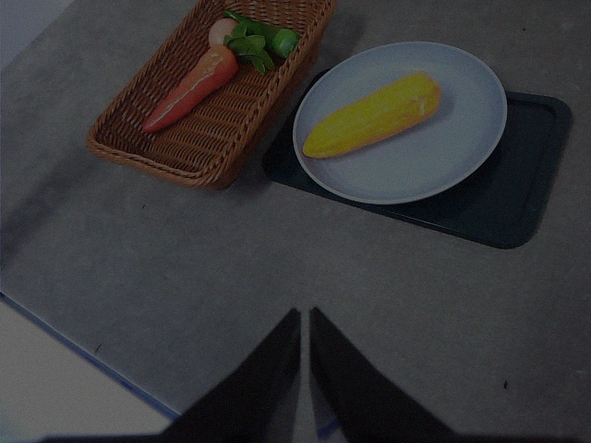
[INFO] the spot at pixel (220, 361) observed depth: 35 cm
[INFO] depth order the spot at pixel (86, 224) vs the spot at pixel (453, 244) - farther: the spot at pixel (86, 224)
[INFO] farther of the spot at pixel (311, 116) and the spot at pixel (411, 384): the spot at pixel (311, 116)
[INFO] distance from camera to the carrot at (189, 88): 48 cm
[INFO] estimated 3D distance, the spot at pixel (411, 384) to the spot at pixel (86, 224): 38 cm
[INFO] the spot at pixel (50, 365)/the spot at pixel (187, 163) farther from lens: the spot at pixel (187, 163)
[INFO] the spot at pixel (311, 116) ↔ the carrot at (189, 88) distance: 15 cm
